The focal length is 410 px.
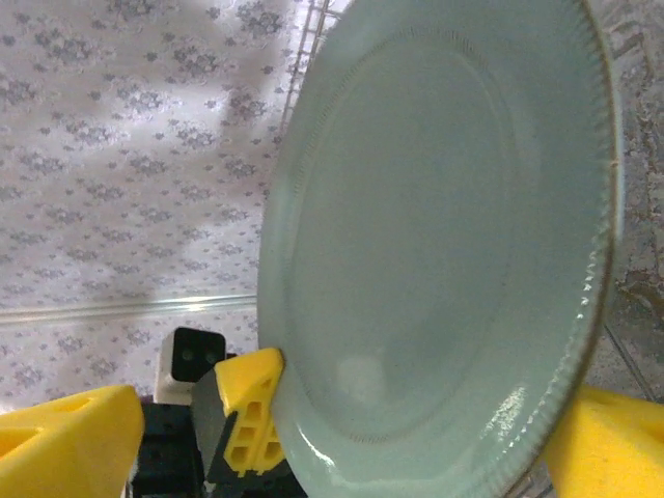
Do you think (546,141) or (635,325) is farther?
(635,325)

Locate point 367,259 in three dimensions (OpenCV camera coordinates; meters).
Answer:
(0.015, 0.005, 0.179)

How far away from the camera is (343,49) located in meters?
0.200

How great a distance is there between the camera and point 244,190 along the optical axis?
66.3 cm

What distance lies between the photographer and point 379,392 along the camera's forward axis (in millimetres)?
156

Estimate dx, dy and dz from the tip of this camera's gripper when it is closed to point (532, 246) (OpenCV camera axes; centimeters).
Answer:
(4.7, -3.6, 0.4)

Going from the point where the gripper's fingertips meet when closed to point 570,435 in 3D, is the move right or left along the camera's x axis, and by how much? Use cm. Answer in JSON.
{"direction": "right", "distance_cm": 4.7}

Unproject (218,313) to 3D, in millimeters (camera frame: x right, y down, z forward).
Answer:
(-270, 151, 950)

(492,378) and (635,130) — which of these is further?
(635,130)

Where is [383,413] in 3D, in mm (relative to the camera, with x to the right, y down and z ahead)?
(19, 61, 150)

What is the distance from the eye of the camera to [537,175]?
3.84 inches

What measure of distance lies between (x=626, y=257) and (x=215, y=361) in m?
0.278

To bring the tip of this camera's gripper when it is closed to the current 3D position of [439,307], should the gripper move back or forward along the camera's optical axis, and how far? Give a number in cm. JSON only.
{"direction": "forward", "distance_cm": 4.0}

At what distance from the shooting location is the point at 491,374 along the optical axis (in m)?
0.104

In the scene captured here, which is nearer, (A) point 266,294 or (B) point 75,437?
(B) point 75,437

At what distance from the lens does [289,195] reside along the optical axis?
0.831 ft

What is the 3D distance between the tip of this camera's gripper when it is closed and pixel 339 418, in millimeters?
89

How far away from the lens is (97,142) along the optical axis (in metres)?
0.524

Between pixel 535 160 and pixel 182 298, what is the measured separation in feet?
3.039

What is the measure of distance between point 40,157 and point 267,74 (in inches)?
12.49

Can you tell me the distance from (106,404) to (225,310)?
2.983 feet

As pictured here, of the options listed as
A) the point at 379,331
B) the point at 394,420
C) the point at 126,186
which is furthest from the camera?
the point at 126,186

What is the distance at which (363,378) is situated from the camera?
0.547 feet

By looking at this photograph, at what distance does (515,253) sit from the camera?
0.343 ft

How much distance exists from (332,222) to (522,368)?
0.431ft

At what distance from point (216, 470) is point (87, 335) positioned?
0.790m

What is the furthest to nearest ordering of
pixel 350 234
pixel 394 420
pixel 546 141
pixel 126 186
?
pixel 126 186
pixel 350 234
pixel 394 420
pixel 546 141
